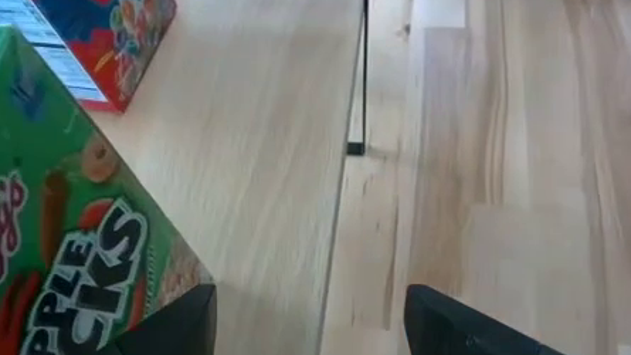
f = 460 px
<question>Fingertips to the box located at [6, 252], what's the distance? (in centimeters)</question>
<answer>6.6 centimeters</answer>
